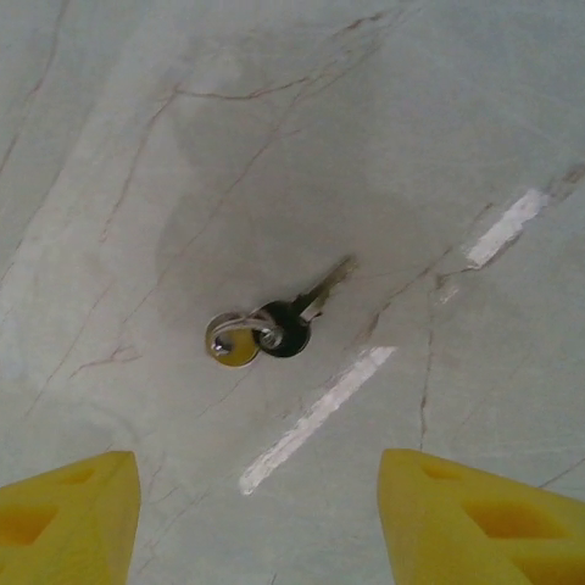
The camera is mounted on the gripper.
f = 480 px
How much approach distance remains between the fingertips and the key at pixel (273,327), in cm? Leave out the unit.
3.1
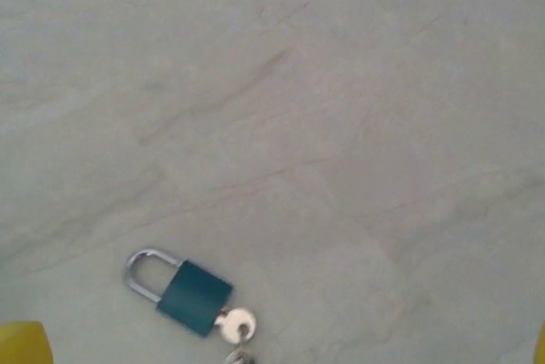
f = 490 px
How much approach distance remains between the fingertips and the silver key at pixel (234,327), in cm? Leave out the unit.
8.6
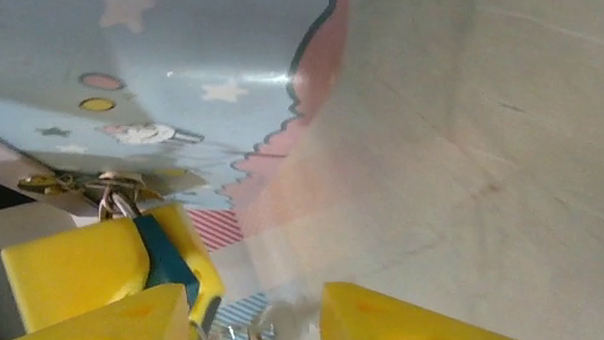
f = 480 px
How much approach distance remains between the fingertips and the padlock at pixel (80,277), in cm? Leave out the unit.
2.1
